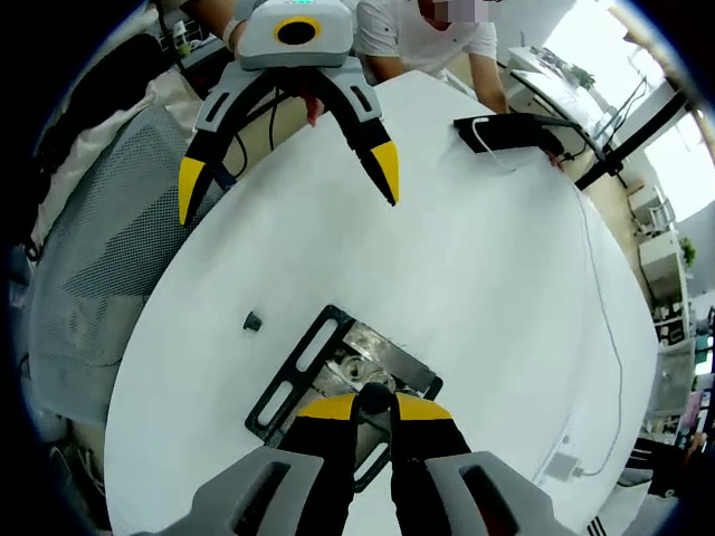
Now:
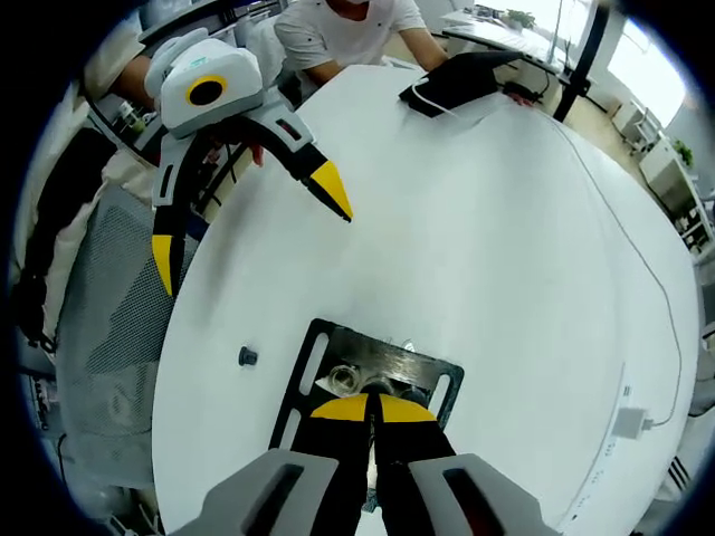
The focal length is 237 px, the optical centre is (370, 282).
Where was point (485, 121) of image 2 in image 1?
[518, 170]
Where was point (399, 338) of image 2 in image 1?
[398, 341]
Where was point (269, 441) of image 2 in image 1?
[251, 408]
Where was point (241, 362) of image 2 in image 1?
[246, 326]
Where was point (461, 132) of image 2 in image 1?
[496, 174]
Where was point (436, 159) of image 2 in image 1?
[468, 191]
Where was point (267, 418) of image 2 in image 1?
[255, 384]
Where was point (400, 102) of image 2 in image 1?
[452, 127]
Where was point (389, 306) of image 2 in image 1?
[396, 310]
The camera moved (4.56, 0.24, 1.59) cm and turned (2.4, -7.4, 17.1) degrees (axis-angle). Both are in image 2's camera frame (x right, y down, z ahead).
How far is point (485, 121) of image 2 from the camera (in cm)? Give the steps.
In image 1: (518, 170)
Lens distortion: too large to triangulate
Depth ≈ 27.5 cm
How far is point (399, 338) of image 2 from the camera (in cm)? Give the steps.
In image 1: (398, 341)
Lens distortion: small
With the camera's turn undone = (398, 341) rotated by (-2.4, 7.4, -17.1) degrees = (448, 337)
Parallax in x = 448 - 399 = 49 px
Pixels from centre = 448 - 370 = 78 px
Depth = (focal length * move right - pixels from centre * move ahead) / parallax = (237 * 4.56 - 78 * 1.59) / 49 = (1080.72 - 124.02) / 49 = 956.7 / 49 = 19.5 cm
